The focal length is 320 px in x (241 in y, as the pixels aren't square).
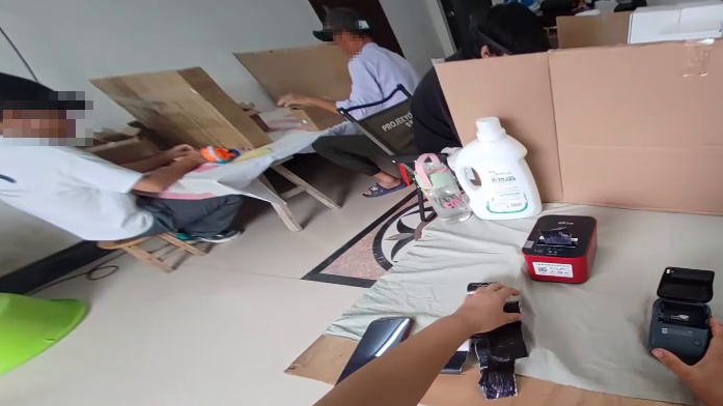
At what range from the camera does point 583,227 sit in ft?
1.652

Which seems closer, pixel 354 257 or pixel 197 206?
pixel 354 257

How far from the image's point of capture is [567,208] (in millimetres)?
718

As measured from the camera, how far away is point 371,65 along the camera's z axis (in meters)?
1.928

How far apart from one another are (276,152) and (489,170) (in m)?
1.559

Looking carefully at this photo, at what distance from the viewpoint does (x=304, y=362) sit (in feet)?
2.084

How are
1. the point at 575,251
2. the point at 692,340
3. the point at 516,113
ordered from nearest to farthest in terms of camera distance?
the point at 692,340, the point at 575,251, the point at 516,113

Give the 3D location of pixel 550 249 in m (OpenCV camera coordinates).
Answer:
(0.288, 0.089, 0.501)

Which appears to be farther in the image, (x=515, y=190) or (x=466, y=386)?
(x=515, y=190)

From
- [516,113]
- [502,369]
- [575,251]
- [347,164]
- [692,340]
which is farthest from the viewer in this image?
[347,164]

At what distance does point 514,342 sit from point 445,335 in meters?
0.130

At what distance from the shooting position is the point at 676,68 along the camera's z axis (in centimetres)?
44.3

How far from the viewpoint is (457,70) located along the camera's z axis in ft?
2.292

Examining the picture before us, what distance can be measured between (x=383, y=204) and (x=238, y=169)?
696mm

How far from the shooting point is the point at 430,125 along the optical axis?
4.574 feet

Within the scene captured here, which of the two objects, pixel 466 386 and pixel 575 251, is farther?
pixel 575 251

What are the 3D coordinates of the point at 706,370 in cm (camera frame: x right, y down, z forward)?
(36.3, 24.9, 21.5)

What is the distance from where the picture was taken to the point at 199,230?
2.621 m

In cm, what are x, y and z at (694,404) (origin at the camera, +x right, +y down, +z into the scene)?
(36.2, 31.8, 21.9)

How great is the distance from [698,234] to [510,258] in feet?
1.398

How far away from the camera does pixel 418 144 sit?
153.2 cm

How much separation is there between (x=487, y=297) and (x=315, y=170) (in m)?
2.022

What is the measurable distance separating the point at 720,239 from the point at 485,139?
570mm
